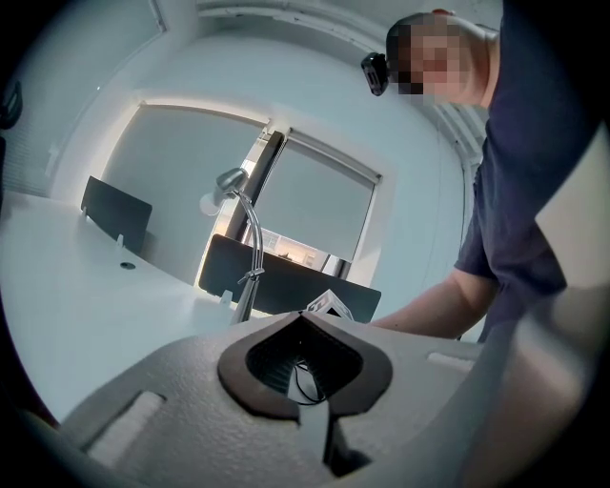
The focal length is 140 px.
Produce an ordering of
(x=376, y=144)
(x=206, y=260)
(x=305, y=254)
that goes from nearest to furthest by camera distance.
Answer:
(x=206, y=260) < (x=376, y=144) < (x=305, y=254)

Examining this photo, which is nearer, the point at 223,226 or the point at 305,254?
the point at 223,226

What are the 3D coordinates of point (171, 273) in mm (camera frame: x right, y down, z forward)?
(-732, 172, 618)

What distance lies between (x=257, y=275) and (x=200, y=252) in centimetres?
60.9

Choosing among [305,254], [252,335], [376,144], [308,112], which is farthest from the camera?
[305,254]

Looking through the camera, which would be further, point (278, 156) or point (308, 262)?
point (308, 262)

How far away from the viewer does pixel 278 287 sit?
0.551 m

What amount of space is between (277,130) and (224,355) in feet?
3.743

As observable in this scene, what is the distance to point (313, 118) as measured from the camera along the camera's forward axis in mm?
680

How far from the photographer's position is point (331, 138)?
0.781 m

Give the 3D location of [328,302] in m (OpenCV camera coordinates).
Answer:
(0.038, 0.095, 0.214)

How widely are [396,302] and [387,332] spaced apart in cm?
92.6

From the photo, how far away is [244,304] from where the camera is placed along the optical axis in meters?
0.240

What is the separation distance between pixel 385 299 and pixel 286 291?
59.3 cm

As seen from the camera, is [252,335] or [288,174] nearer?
[252,335]

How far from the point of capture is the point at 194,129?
0.649 meters

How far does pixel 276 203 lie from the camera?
817mm

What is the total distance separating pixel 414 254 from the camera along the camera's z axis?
2.628ft

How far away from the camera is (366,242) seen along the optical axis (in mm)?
882

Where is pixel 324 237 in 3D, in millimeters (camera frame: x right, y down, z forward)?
(125, -26, 864)

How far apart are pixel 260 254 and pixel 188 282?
0.695 m

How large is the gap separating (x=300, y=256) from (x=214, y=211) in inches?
36.31

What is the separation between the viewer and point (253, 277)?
9.64 inches
